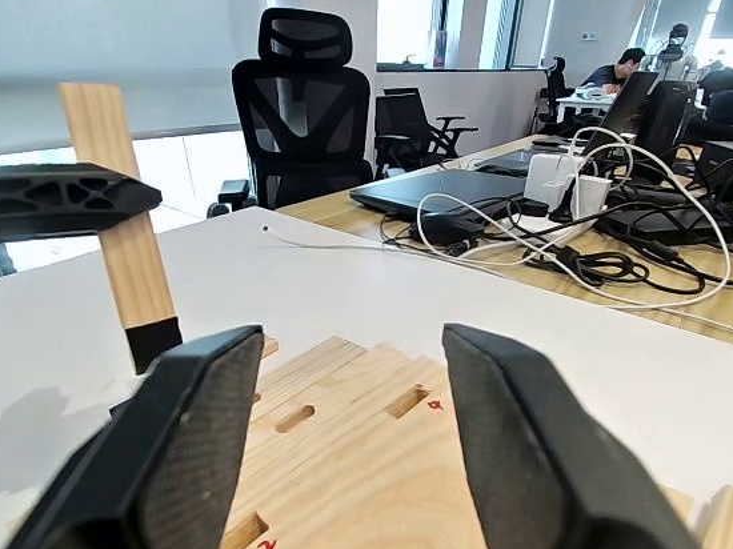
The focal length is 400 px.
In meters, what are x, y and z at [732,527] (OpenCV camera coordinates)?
(0.185, 0.128, 0.197)

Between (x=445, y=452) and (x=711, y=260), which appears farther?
(x=711, y=260)

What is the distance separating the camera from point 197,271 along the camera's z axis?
1.642 feet

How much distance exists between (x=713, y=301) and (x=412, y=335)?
36.2cm

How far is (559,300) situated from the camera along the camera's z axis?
0.45 metres

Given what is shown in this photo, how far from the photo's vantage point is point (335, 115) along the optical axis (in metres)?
1.59

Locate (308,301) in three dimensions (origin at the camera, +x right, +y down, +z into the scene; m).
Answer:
(-0.063, 0.030, 0.437)

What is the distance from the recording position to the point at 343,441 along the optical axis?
23.6 cm

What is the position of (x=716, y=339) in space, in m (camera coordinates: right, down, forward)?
(0.342, 0.064, 0.403)

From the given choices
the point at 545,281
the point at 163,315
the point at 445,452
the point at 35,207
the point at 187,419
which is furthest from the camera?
the point at 545,281

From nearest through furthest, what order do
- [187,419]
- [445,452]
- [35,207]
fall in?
1. [187,419]
2. [35,207]
3. [445,452]

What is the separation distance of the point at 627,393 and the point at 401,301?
0.22 meters

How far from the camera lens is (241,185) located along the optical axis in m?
1.28

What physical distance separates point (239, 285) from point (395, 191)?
0.44 metres

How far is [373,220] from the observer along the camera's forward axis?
0.71m

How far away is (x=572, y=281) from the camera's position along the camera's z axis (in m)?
0.51

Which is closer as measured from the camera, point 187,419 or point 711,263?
point 187,419

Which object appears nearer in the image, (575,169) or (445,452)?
(445,452)

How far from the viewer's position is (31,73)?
120.0cm

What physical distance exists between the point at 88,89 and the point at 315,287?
0.31 meters

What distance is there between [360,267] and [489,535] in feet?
1.49

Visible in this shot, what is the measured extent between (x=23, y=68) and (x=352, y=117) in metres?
1.02

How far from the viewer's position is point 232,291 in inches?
17.92
